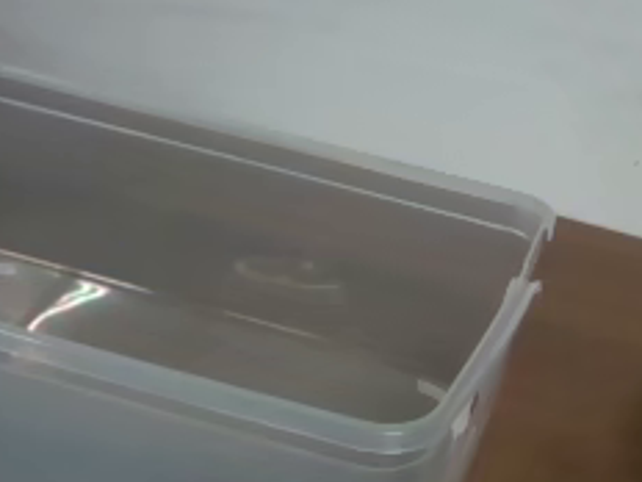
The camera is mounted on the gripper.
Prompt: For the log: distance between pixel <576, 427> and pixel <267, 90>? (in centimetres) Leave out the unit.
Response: 39.3

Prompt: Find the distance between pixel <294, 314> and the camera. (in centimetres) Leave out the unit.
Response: 46.2

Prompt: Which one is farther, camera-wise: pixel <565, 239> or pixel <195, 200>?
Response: pixel <565, 239>

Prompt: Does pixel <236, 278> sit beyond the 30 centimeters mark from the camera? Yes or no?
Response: Yes.

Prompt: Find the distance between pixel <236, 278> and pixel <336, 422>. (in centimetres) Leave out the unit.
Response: 22.5

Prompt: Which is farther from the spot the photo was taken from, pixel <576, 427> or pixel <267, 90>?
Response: pixel <267, 90>

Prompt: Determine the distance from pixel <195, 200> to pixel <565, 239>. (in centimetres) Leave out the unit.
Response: 25.5

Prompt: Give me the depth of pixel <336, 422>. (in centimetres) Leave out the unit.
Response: 25.0

